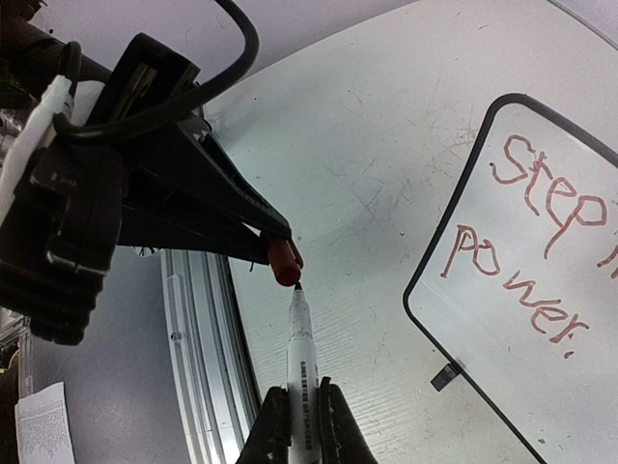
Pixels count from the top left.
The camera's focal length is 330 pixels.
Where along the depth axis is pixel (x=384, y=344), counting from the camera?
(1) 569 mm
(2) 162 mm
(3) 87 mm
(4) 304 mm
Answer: 4
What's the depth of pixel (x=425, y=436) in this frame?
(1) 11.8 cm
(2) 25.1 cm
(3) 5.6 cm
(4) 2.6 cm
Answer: 2
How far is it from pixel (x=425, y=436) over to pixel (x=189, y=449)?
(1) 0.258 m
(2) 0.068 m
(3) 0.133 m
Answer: 1
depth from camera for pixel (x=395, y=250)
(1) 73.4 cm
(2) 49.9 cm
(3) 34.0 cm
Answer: 3
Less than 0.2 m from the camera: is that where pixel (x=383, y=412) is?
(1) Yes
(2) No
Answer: 2
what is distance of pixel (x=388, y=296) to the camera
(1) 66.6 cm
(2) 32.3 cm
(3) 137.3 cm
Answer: 2
